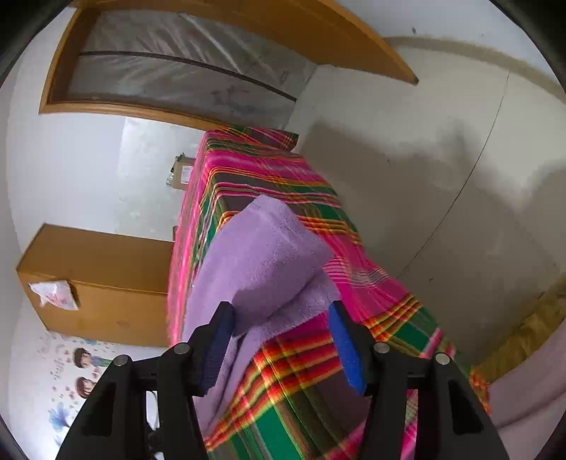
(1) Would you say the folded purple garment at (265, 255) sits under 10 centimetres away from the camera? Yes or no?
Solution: No
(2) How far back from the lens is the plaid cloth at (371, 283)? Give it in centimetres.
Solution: The camera is 25.4 centimetres from the plaid cloth at (371, 283).
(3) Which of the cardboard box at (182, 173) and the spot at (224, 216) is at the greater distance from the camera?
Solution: The cardboard box at (182, 173) is farther.
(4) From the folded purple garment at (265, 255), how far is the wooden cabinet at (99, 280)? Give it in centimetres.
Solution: My estimate is 151.2 centimetres.
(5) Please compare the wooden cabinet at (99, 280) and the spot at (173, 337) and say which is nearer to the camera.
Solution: Pretty sure it's the spot at (173, 337).
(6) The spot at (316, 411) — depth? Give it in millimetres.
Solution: Its depth is about 89 millimetres.
